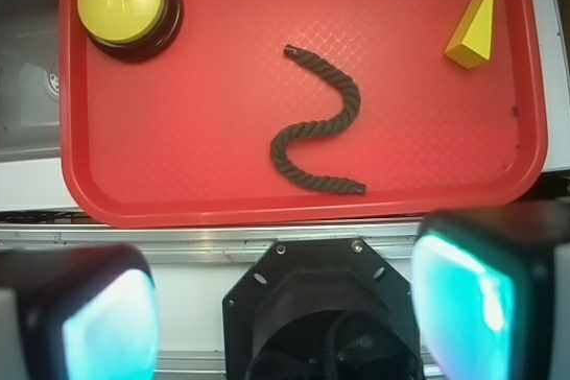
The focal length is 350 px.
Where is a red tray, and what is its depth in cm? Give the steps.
Location: (302, 206)
Opposite edges: (60, 58), (537, 52)
Apparent span = √((537 - 60)² + (58 - 52)²) = 477 px
Real span ≈ 41.1 cm
Distance from the camera = focal length · real span / apparent span = 350 · 41.1 / 477 = 30.2 cm
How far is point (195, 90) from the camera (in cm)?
28.9
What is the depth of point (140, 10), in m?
0.261
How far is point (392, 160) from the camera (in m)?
0.292
